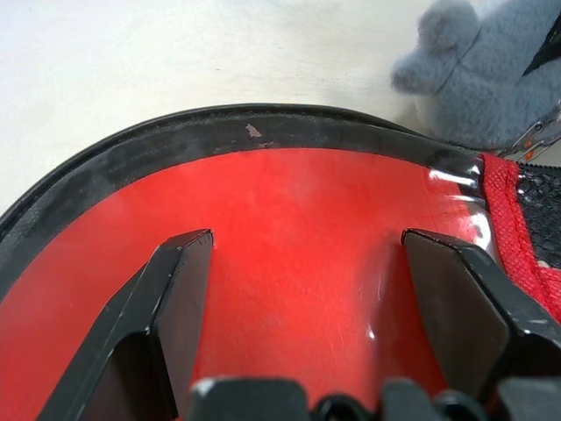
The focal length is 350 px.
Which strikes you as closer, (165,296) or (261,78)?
(165,296)

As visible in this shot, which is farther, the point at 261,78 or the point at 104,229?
the point at 261,78

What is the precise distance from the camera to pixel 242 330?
9.5 centimetres

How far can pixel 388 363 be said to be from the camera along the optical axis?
92 mm

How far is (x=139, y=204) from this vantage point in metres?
0.118

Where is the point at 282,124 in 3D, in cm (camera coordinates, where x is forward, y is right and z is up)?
(13.3, 0.1, 3.4)

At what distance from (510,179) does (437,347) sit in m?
0.065

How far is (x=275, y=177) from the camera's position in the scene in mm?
124

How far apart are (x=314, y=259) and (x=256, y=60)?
0.409 ft

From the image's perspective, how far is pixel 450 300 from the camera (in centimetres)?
7.7

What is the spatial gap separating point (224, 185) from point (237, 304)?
4.4 cm

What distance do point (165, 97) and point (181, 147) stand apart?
0.177ft

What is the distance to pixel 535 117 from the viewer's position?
12.5 centimetres

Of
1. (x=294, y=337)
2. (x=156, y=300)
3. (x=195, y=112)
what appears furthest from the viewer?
(x=195, y=112)

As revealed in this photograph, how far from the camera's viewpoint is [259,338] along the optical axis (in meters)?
0.094

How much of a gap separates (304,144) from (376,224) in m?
0.041

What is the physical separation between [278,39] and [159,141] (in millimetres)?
106

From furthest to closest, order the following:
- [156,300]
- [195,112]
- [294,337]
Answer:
1. [195,112]
2. [294,337]
3. [156,300]

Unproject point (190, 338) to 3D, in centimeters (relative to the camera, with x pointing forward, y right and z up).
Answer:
(8.0, -2.1, -2.9)

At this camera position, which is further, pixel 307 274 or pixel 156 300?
pixel 307 274

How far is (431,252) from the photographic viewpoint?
8.9 centimetres

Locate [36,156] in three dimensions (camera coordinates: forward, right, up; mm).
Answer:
(146, -104, 24)

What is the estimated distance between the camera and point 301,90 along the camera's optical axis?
169mm
